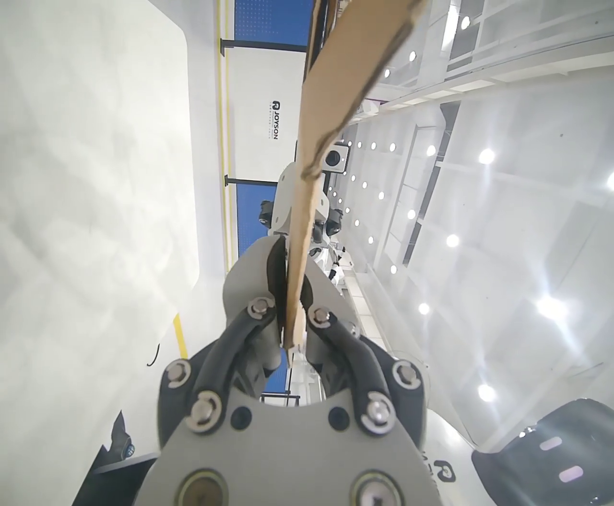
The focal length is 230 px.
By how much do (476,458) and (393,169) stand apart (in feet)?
22.425

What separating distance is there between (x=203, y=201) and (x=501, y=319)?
4.843 meters

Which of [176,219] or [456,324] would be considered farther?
[456,324]

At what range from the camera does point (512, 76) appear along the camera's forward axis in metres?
3.274

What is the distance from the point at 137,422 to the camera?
4.493ft

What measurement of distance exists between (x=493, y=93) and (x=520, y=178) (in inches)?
67.68

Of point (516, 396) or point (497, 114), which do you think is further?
point (497, 114)

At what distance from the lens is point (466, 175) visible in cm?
426.3

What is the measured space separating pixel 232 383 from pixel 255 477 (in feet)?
0.084

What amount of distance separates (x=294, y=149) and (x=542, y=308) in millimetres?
4243

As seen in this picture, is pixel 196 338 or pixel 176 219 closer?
pixel 176 219

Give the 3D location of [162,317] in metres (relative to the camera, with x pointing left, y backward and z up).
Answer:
(0.286, -0.493, -0.132)

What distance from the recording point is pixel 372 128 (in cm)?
694.4

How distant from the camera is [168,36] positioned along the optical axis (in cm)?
37.8

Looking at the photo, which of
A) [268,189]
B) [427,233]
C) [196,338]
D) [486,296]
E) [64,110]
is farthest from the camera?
[427,233]

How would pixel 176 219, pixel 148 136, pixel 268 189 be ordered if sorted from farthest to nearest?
pixel 268 189
pixel 176 219
pixel 148 136

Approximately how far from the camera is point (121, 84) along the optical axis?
28.9 centimetres

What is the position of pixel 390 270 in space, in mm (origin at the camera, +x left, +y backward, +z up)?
(-2589, -6101, -345)

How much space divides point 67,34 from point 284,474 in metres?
0.384

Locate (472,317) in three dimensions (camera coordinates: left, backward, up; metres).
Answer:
(-3.283, -4.057, -1.113)

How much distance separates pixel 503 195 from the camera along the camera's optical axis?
3.665 m

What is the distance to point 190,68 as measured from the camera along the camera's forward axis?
1728mm

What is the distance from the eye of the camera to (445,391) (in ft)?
13.981
